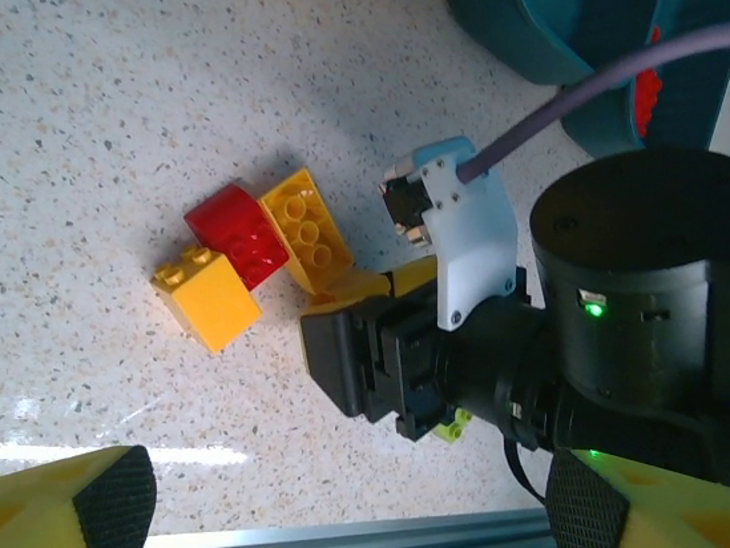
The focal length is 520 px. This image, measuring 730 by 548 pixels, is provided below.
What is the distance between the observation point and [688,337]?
13.6 centimetres

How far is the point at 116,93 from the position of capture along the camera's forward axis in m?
0.231

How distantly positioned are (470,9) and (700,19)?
1.058ft

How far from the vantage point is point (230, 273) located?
245 millimetres

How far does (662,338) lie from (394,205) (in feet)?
0.397

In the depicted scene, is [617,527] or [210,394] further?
[210,394]

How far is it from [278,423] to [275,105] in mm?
186

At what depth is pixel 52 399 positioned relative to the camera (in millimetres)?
231

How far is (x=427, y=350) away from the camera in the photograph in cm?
22.9

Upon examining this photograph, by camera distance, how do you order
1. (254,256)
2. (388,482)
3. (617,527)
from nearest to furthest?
(617,527) → (254,256) → (388,482)

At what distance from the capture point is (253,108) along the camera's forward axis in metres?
0.274

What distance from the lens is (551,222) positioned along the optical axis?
14.9cm

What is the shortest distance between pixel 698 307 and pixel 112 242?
0.230 m

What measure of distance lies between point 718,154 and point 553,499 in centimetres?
11.0

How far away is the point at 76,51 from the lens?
0.218 metres

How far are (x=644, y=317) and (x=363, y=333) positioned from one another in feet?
0.425

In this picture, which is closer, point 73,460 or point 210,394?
point 73,460

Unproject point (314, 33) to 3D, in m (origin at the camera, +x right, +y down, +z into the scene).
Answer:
(-0.028, -0.134, 0.290)

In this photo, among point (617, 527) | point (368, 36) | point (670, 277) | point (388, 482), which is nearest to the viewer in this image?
point (617, 527)

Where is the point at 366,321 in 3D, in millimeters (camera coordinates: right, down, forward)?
(0, 21, 230)

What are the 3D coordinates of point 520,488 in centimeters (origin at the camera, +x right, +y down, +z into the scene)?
(15.0, 20.8, 50.2)

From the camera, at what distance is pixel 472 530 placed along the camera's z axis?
1.525 feet

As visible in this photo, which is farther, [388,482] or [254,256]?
[388,482]
